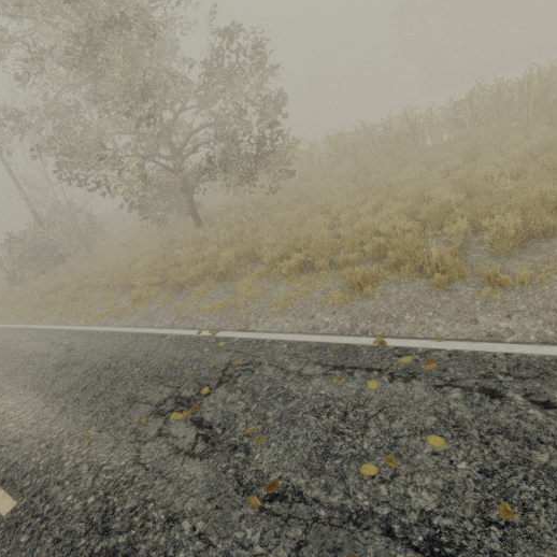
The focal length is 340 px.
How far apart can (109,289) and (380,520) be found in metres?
12.3

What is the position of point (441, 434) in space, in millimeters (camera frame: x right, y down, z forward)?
(1497, 1443, 3251)

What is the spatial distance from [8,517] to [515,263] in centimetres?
779

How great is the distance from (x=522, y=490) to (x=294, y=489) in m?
1.81

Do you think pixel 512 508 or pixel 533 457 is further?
pixel 533 457

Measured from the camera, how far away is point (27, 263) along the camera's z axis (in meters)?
19.6

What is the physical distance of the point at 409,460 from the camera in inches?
123

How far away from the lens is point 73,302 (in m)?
13.0

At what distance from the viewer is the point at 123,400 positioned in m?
5.53

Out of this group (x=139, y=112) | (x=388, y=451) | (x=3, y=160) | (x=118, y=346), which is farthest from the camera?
(x=3, y=160)

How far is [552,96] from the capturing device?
10.5m

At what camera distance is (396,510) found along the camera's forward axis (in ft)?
9.19

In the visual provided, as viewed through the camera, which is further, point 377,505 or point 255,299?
point 255,299

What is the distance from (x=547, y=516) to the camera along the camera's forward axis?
246cm

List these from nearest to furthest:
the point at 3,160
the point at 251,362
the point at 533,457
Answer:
the point at 533,457 < the point at 251,362 < the point at 3,160

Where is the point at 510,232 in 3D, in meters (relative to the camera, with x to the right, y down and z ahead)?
(3.62, -0.72, 5.49)

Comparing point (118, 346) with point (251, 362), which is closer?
point (251, 362)

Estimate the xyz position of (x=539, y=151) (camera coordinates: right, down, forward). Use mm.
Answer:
(6662, -3274, 8974)

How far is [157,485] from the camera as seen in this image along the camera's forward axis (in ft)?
12.5
